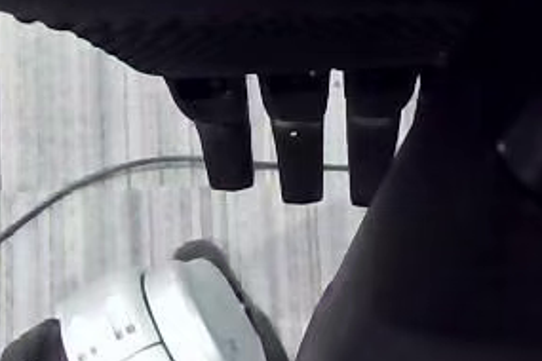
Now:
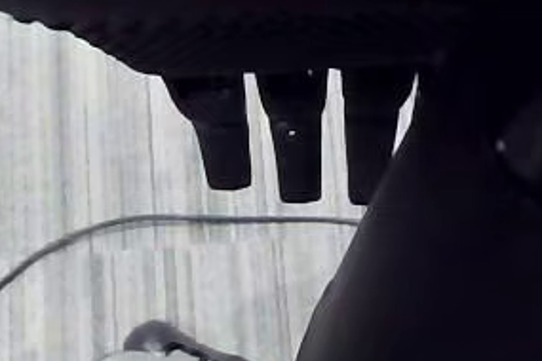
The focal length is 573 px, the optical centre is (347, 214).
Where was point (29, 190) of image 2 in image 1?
[67, 122]
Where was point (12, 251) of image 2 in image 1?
[51, 183]
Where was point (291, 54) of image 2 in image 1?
on the gripper
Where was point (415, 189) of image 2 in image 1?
on the gripper
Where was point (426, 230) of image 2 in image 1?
on the gripper
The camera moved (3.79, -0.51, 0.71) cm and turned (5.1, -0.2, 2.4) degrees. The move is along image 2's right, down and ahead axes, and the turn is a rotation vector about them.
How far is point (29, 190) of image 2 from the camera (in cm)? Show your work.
Same point in image 1: (67, 122)
Lens distortion: small
Without the rotation = (67, 122) rotated by (-5.1, 0.2, -2.4) degrees = (70, 185)
Shift in x = 70 - 29 = 41 px
Pixels from centre = 70 - 347 = -277 px
Depth = (focal length * move right - pixels from centre * move ahead) / shift = (573 * 3.79 - (-277) * 0.71) / 41 = (2171.67 - (-196.67)) / 41 = 2368.34 / 41 = 57.8 cm
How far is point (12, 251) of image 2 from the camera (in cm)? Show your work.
Same point in image 1: (51, 183)
Lens distortion: small
Without the rotation = (51, 183) rotated by (-5.1, 0.2, -2.4) degrees = (54, 246)
Shift in x = 54 - 12 = 42 px
Pixels from centre = 54 - 347 = -293 px
Depth = (focal length * move right - pixels from centre * move ahead) / shift = (573 * 3.79 - (-293) * 0.71) / 42 = (2171.67 - (-208.03)) / 42 = 2379.7 / 42 = 56.7 cm
